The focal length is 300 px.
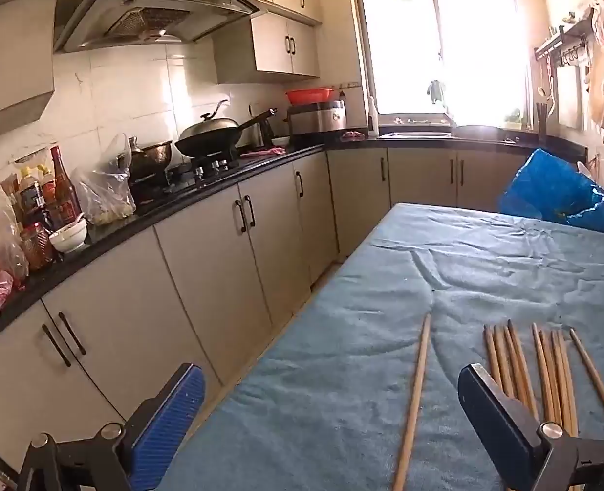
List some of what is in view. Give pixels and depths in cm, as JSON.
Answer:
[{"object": "kitchen counter", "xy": [218, 182], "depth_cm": 101.1}, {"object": "lone chopstick", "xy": [408, 431], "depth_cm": 18.2}]

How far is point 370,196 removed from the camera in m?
1.668

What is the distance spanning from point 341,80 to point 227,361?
6.406 feet

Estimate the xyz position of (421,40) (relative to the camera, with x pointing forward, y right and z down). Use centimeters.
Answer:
(164.0, 78.2, -148.2)

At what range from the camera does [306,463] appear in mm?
174

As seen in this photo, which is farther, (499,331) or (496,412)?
(499,331)

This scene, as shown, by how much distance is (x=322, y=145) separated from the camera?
1639mm

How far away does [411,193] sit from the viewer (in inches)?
60.40

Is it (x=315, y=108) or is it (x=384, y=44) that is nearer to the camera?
(x=315, y=108)

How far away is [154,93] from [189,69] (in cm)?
28.3

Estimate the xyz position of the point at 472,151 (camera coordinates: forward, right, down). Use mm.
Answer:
(1275, 832, -493)

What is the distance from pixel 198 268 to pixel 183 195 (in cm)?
24.5

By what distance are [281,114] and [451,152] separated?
1.251 meters

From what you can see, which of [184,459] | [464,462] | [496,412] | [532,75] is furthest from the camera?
[532,75]

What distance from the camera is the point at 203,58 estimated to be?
1.450m

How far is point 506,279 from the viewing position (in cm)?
33.8

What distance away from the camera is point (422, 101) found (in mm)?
1852

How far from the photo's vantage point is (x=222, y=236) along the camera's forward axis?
3.458 ft
